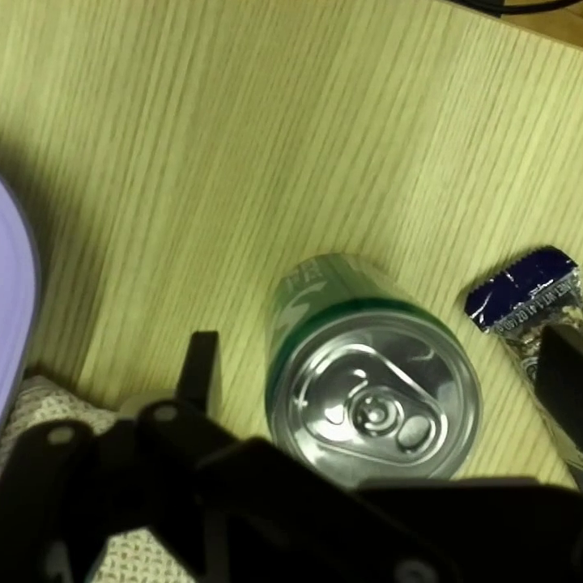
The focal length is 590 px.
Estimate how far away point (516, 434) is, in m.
0.26
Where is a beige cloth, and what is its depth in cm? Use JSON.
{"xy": [138, 553], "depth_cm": 21.8}
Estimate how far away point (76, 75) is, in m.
0.24
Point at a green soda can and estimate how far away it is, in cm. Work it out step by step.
Pixel: (372, 383)
Edges: (268, 365), (477, 380)
Size in pixels = √((477 - 268)² + (380 - 365)²) = 210 px
Physical size ≈ 5.3 cm
Depth = focal length · physical size / size in pixels = 590 · 5.3 / 210 = 14.9 cm
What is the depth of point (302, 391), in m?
0.15
